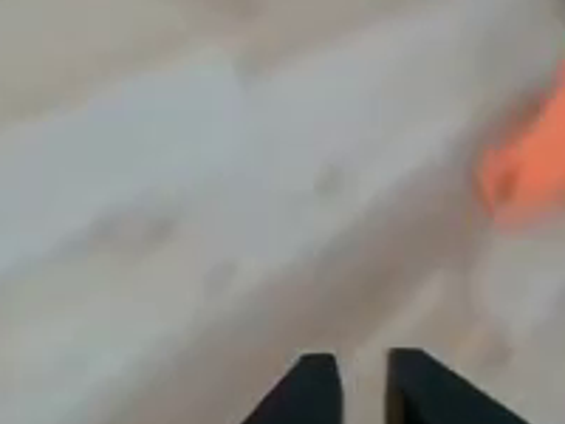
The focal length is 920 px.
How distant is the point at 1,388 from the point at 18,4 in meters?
0.15

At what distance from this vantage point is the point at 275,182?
0.35 meters

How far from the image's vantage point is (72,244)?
290 millimetres

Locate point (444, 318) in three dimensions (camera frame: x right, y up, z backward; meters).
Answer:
(0.065, -0.043, -0.368)

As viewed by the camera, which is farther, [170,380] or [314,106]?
[314,106]

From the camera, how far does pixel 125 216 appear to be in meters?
0.31

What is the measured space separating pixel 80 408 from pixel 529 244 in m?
0.24

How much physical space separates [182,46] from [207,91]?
22mm

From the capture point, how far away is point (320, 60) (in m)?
0.41

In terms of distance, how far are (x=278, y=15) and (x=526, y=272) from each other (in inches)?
6.33

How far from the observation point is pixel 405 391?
0.09 metres

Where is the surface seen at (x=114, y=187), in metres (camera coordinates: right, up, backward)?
(-0.057, 0.008, -0.311)

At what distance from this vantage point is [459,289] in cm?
38.3

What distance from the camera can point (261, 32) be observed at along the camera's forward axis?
399 mm

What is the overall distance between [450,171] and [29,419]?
0.24 metres

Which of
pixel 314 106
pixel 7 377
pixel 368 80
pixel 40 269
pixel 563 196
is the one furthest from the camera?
pixel 563 196

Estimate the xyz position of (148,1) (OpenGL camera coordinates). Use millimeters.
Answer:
(-54, 84, -368)

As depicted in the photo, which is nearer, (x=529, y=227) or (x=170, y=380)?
(x=170, y=380)

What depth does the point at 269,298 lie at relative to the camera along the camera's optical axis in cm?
32.4

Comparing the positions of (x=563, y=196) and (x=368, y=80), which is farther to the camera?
(x=563, y=196)

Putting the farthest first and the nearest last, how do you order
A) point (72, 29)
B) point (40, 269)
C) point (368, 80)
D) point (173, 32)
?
point (368, 80) > point (173, 32) > point (72, 29) > point (40, 269)

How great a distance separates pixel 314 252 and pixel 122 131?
0.09 metres

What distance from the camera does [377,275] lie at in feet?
1.18
